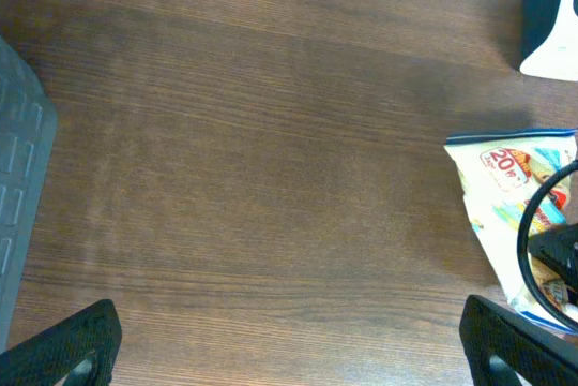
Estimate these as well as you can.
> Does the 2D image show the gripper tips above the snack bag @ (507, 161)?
no
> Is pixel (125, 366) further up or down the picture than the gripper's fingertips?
down
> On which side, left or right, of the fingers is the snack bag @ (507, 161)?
right
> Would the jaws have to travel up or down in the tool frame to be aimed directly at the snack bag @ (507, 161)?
down
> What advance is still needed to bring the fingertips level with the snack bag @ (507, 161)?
~21 centimeters
